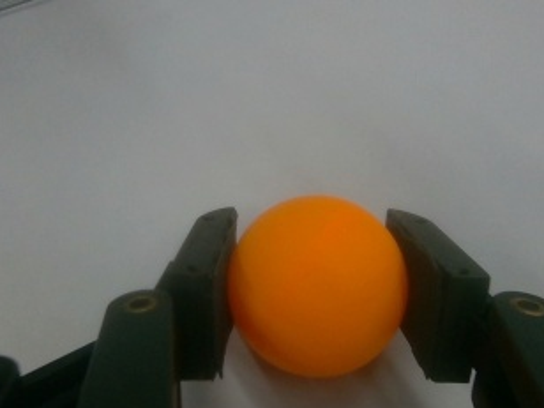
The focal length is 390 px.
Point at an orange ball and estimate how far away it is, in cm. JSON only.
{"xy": [318, 279], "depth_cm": 6.6}
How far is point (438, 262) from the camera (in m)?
0.07
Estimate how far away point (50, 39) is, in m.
0.17
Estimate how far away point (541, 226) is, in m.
0.12
